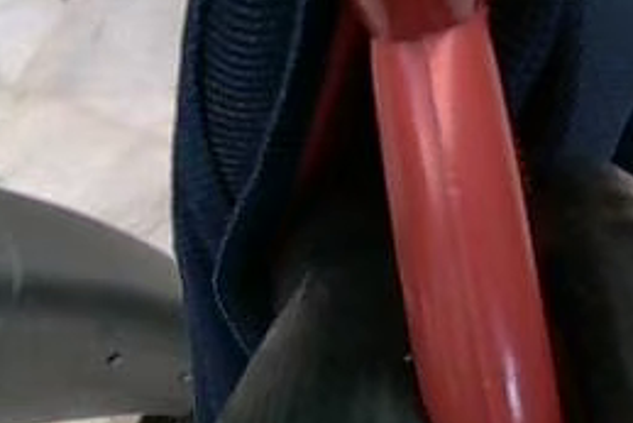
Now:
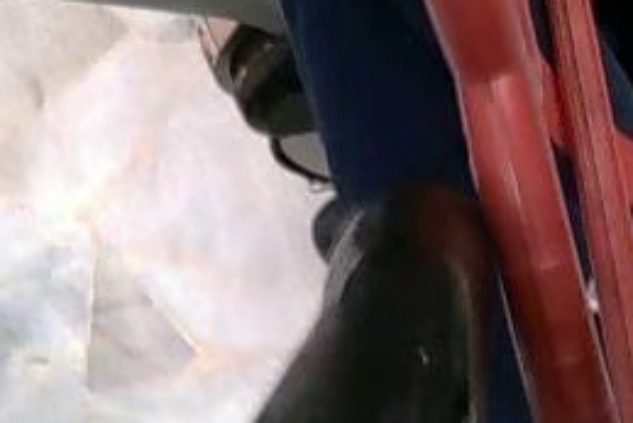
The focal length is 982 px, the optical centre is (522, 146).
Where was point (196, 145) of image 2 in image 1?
out of view
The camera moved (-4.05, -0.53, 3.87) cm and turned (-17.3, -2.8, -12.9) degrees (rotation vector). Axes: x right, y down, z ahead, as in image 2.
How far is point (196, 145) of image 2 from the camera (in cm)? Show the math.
Match in image 1: out of view, so can't triangulate
Depth ≈ 85.2 cm
